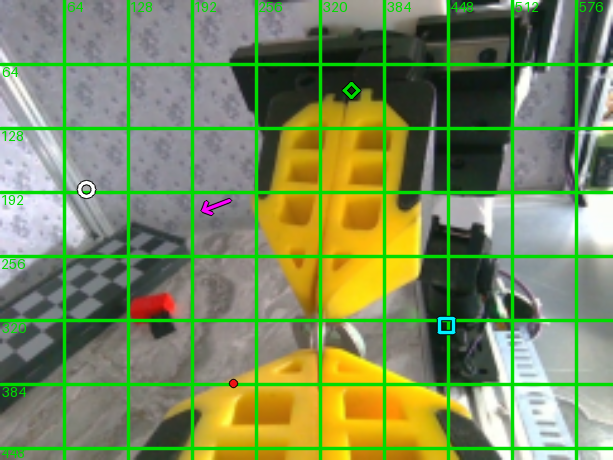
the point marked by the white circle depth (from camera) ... 86.2 cm
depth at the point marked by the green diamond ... 11.7 cm
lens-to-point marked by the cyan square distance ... 46.7 cm
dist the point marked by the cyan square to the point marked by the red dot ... 44.4 cm
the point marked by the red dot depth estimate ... 7.3 cm
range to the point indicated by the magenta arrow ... 85.9 cm
